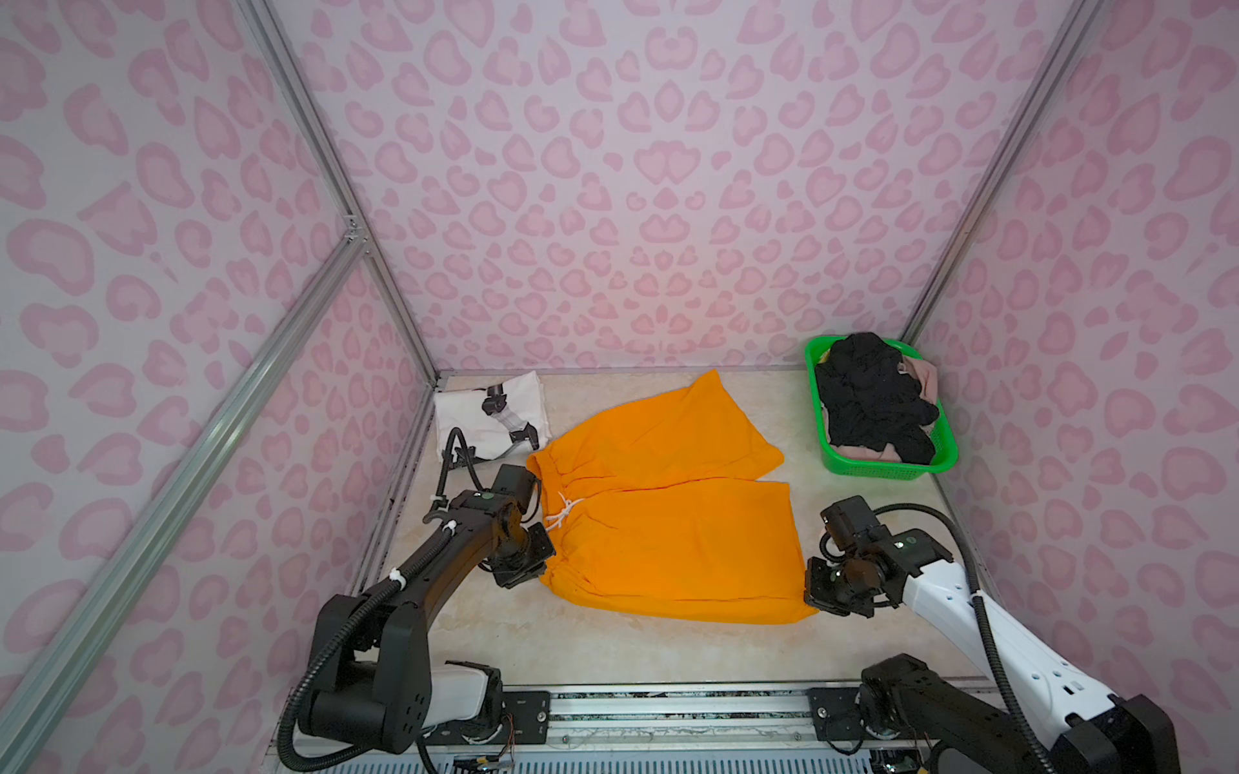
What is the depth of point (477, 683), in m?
0.629
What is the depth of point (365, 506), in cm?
99.9
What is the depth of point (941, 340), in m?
1.089
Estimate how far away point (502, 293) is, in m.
1.094
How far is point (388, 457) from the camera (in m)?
1.095
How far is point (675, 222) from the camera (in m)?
0.978
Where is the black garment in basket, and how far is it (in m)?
(871, 404), 1.020 m
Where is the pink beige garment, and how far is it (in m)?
(926, 374), 1.055 m
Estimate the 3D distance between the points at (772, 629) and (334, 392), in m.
0.902
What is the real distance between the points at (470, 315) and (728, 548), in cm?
77.9
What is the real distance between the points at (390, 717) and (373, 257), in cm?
87.6
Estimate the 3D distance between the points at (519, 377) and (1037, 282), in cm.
103.7
